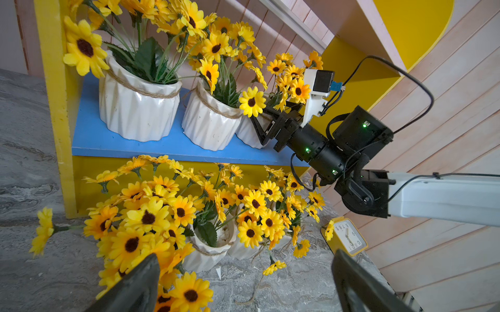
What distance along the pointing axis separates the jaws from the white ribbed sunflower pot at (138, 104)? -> ~14.5 centimetres
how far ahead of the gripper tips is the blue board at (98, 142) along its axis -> ~13.0 centimetres
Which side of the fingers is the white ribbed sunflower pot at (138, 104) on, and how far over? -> left: 12.4 centimetres
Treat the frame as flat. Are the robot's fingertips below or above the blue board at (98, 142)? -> below
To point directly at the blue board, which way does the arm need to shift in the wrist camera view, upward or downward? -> up
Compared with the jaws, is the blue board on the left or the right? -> left
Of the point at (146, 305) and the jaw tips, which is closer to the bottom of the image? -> the point at (146, 305)
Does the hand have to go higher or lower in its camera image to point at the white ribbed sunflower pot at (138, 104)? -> up
